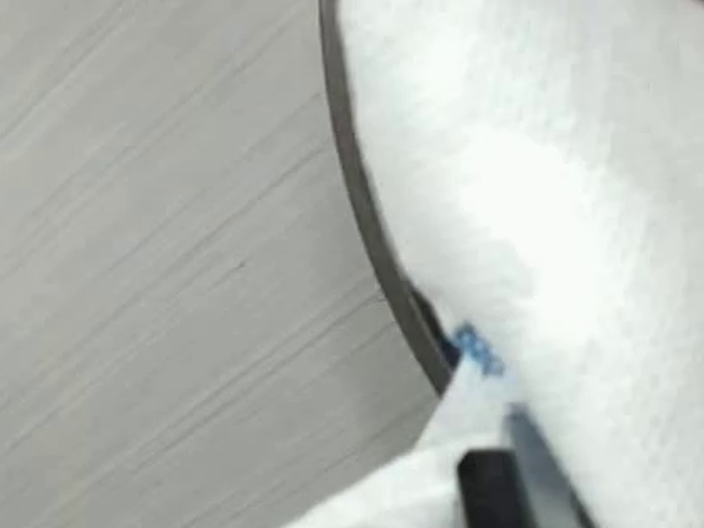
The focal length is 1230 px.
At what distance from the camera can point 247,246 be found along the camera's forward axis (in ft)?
1.152

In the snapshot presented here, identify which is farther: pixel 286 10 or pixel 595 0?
pixel 286 10

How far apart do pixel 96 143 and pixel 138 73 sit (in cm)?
2.5

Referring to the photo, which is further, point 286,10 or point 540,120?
point 286,10

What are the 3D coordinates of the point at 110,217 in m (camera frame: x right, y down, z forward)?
(-0.071, -0.013, 0.367)

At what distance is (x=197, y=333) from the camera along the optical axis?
1.181ft

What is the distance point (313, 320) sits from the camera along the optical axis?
34.5cm

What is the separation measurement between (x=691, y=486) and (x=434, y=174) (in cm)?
4.5

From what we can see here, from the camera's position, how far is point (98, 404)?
0.375 meters

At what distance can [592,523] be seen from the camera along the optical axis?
136 mm

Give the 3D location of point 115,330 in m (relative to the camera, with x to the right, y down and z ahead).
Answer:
(-0.071, 0.020, 0.370)

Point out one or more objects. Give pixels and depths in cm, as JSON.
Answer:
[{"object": "white towel", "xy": [592, 160], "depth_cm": 13.8}]

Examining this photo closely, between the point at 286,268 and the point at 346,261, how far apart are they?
0.73 inches

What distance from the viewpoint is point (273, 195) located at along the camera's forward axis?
0.346 meters

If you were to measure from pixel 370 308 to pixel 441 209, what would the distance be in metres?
0.197

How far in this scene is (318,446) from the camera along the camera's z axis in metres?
0.348

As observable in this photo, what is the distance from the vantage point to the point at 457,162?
0.458 feet
